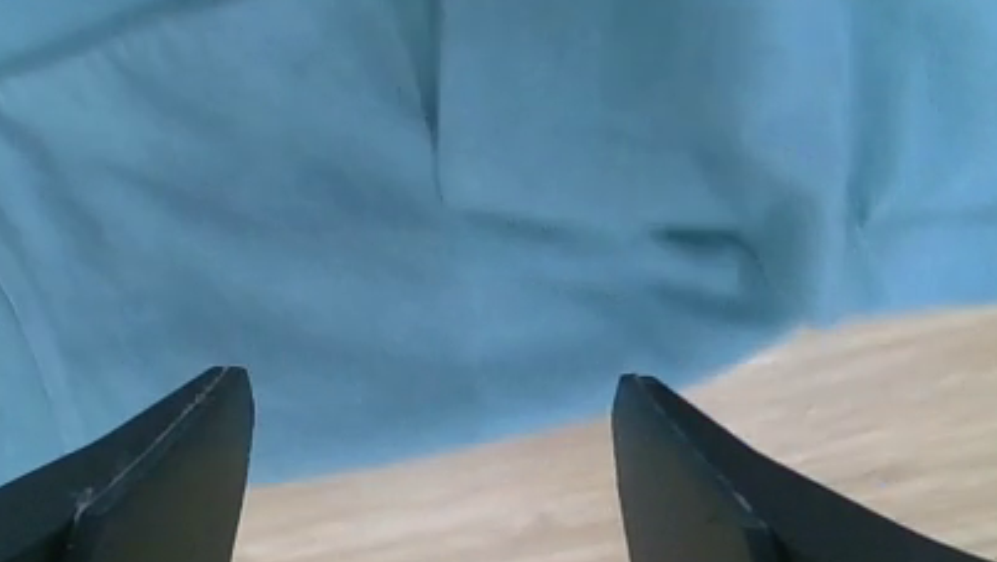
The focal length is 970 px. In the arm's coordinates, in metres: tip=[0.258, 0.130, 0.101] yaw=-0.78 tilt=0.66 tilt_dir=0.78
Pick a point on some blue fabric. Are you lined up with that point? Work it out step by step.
Blue fabric: pixel (436, 60)
Where the gripper would land if lowered straight down: (430, 285)
Error right in the image ≈ 0.002 m
Error up in the image ≈ 0.051 m
Image right, in the arm's axes = (cos(yaw), sin(yaw)) = (cos(-0.78), sin(-0.78)) = (0.711, -0.703)
Image up, in the arm's axes = (-sin(yaw), cos(yaw)) = (0.703, 0.711)
Move = error right · image right + error up · image up = 0.002 · (0.711, -0.703) + 0.051 · (0.703, 0.711) = (0.037, 0.035) m
Target = tip + move = (0.258, 0.130) + (0.037, 0.035) = (0.295, 0.165) m
Length of the move = √(0.037² + 0.035²) = 0.051 m
Lined up (within 0.02 m)? 0.051 ≥ 0.02, so no
